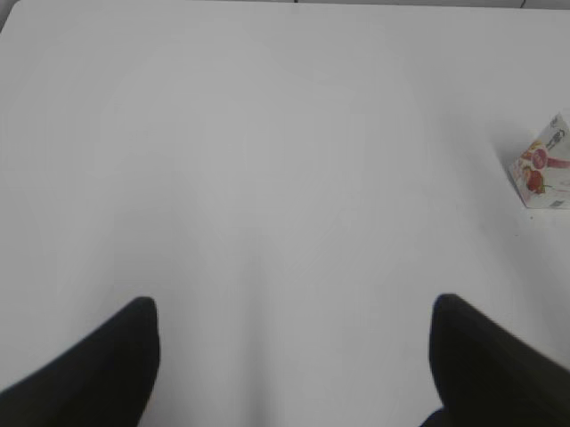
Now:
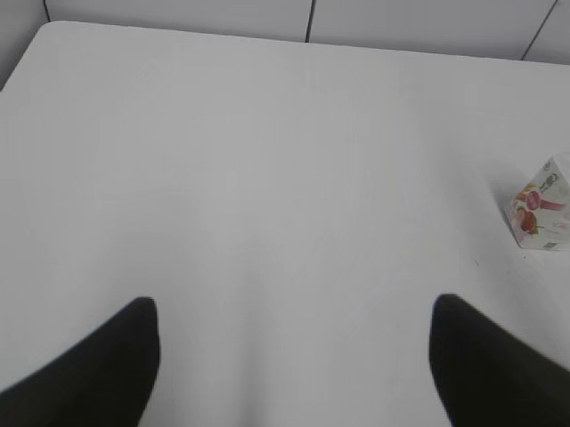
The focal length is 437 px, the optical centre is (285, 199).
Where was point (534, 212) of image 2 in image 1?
[541, 170]
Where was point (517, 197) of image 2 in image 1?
[523, 155]
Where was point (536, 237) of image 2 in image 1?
[543, 197]
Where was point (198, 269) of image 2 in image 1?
[198, 252]
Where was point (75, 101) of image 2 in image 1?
[56, 82]
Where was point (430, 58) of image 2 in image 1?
[426, 12]
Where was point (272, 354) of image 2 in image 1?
[280, 333]
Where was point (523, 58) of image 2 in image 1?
[521, 6]
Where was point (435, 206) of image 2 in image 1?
[437, 171]
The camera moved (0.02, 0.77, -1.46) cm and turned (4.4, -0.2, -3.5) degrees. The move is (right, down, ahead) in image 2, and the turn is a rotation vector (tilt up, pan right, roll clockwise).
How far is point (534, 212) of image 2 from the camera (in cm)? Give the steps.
In image 1: (541, 170)
Lens distortion: small
Without the rotation = (541, 170) rotated by (-4.4, 0.2, 3.5) degrees = (543, 219)
Shift in x = 543 − 534 = 9 px, too small to triangulate
Depth by eye ≈ 44.2 cm
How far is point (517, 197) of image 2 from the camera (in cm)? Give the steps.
In image 1: (523, 155)
Lens distortion: small
Without the rotation = (523, 155) rotated by (-4.4, 0.2, 3.5) degrees = (525, 203)
Shift in x = 525 − 517 = 8 px, too small to triangulate
Depth by eye ≈ 46.9 cm
